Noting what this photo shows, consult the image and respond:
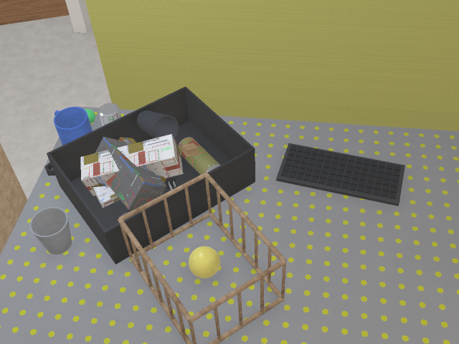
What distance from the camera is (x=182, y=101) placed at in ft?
4.970

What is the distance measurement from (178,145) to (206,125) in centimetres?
9.5

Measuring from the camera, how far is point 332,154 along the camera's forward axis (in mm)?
1446

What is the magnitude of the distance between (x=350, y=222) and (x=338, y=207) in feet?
0.168

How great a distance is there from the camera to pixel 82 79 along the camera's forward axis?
10.416 feet

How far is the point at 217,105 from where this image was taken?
6.322ft

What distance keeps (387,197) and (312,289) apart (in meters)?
0.312

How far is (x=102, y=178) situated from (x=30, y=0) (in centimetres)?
265.3

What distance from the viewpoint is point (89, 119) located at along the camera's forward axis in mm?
1563

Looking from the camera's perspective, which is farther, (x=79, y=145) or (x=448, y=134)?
(x=448, y=134)

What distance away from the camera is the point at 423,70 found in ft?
5.586

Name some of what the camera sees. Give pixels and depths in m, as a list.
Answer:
- cup (162,126): 1.439 m
- ball (204,262): 1.185 m

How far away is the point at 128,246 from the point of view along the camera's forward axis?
4.046 feet

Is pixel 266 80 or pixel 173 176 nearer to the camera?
pixel 173 176

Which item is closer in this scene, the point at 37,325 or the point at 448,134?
the point at 37,325

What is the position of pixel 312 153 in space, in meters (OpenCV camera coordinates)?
(0.215, -0.047, 1.453)

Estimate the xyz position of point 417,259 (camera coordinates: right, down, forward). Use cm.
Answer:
(41.5, 19.4, 124.1)

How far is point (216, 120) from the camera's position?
4.659ft
